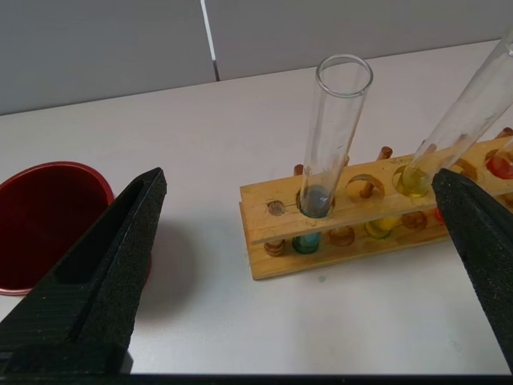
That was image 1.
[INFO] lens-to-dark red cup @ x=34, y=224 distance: 9.4in
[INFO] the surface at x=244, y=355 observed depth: 9.6in
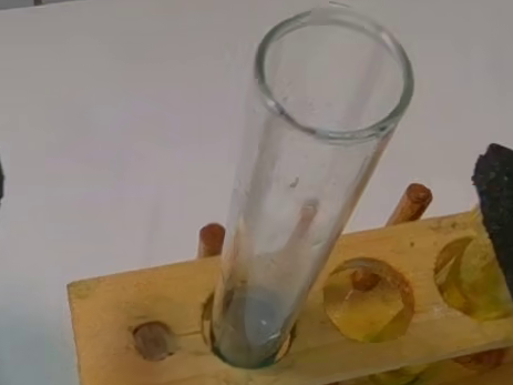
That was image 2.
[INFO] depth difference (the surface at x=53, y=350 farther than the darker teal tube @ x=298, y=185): 6.1in
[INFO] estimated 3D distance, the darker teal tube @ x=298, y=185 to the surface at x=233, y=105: 8.8in
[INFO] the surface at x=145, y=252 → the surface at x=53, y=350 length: 2.0in
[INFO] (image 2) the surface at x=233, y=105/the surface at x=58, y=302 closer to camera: the surface at x=58, y=302
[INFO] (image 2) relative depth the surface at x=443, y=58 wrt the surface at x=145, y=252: 2.7in
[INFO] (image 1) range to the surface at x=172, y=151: 13.2in
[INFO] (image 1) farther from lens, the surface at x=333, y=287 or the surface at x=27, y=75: the surface at x=27, y=75
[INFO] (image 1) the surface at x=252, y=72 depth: 14.7in
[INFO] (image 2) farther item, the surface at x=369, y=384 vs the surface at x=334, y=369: the surface at x=369, y=384
